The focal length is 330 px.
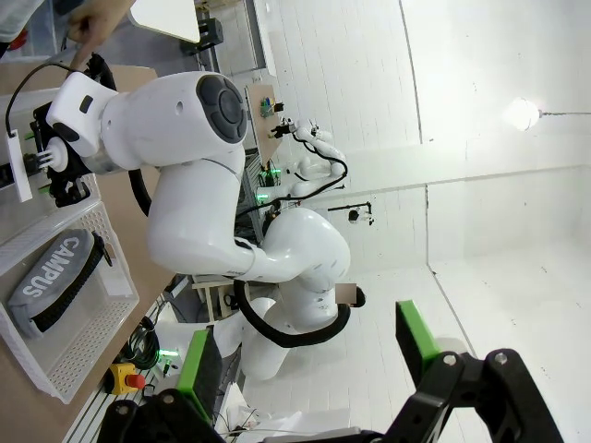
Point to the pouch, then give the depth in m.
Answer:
(51, 278), 0.409 m

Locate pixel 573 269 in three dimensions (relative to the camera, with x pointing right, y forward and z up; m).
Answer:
(3.631, 3.305, -0.568)

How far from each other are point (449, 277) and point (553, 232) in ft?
6.397

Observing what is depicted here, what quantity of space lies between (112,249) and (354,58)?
361.9 cm

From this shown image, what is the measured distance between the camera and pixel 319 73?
3552 millimetres

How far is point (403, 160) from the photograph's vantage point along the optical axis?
12.775 ft

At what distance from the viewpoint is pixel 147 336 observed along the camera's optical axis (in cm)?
88.2

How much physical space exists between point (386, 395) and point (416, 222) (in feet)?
7.597

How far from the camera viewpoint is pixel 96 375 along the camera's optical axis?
513mm

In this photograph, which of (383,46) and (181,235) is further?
(383,46)

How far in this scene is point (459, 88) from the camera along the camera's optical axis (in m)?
3.448

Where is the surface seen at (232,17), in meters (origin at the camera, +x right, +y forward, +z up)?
(-0.764, 3.364, 2.466)

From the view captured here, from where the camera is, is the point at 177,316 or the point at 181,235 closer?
the point at 181,235

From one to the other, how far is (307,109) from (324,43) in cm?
80.2

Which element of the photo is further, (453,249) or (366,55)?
(453,249)

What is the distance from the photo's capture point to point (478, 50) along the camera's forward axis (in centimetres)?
321.1

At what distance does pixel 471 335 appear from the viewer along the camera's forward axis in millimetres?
3058

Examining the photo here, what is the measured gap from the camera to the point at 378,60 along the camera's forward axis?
342.6cm
